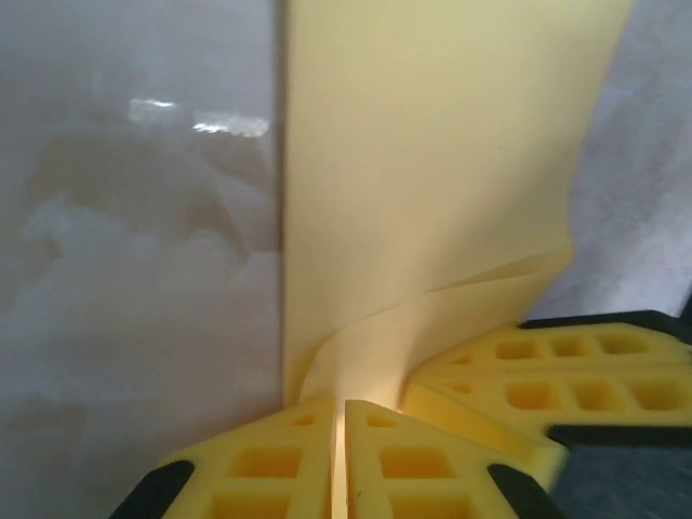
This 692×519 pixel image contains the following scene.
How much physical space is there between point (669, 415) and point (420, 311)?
49 mm

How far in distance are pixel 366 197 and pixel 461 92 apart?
0.030 metres

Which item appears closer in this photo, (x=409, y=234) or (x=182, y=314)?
(x=182, y=314)

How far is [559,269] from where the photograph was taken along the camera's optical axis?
0.138m

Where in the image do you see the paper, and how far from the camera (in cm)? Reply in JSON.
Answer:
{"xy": [431, 162], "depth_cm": 8.8}

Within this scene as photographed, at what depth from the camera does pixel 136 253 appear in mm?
62

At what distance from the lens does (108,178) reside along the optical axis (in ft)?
0.186

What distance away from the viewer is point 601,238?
5.95 inches

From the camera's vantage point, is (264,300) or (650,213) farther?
(650,213)

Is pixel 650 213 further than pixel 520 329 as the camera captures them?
Yes

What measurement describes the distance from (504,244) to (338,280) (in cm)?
5.4

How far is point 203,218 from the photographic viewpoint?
0.066 m

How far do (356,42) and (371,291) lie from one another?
47mm

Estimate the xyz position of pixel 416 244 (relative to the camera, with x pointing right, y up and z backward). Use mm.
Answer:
(17, 4, -94)

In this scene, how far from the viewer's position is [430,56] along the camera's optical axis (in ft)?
0.258

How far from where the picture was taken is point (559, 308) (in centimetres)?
15.1

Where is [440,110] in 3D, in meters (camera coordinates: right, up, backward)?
(0.020, 0.030, -0.085)

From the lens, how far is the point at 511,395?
83 millimetres
